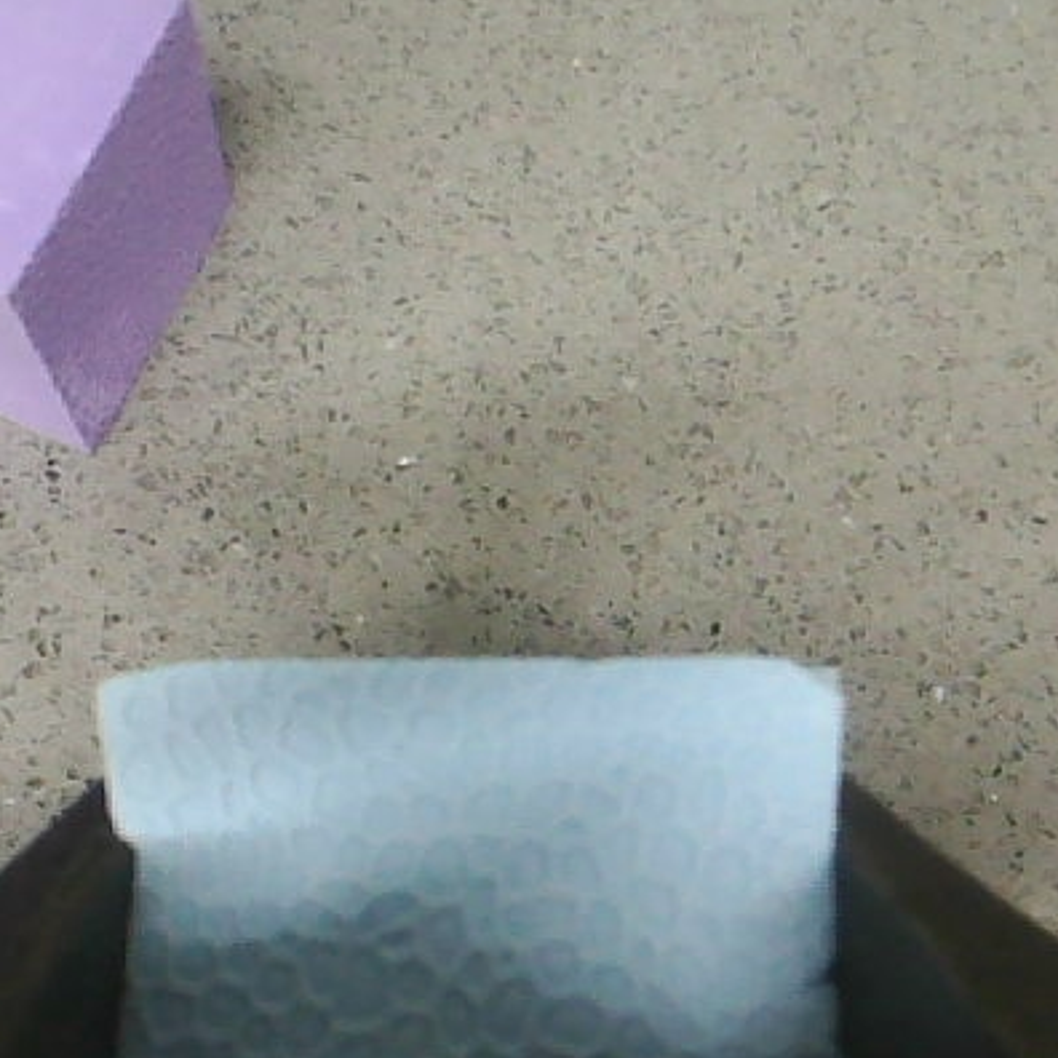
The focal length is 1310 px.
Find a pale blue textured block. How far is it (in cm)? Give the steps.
Location: (482, 947)
Opposite edges: (133, 959), (830, 956)
Apparent span = sqrt((830 - 133)^2 + (959 - 956)^2) = 697 px
Actual span ≈ 5.2 cm
Distance from the camera = focal length * actual span / apparent span = 1310 * 5.2 / 697 = 9.8 cm
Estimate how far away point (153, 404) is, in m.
0.248
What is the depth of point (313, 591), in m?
0.239
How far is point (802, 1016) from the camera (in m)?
0.098
